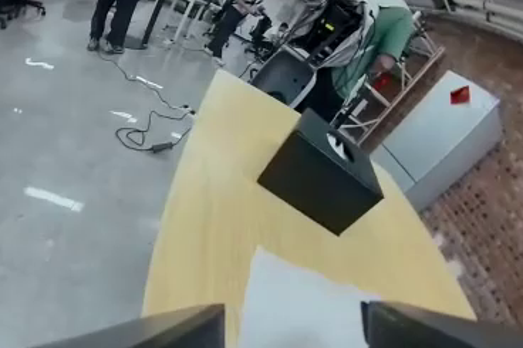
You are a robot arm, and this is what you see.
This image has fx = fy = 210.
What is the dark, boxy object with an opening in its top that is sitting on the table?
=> It is a black tissue box.
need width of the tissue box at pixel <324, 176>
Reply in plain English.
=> Close to 11.3 cm.
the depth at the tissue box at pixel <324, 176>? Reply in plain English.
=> Approximately 21.1 cm.
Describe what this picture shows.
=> A tilted view over a light wooden table holding a black box and a white sheet, with a grey floor, cables, people and a white cabinet beyond it.
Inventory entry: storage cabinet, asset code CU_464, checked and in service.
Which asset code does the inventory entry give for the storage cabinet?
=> CU_464
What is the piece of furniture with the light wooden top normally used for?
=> A table is normally used for putting things on or working at.
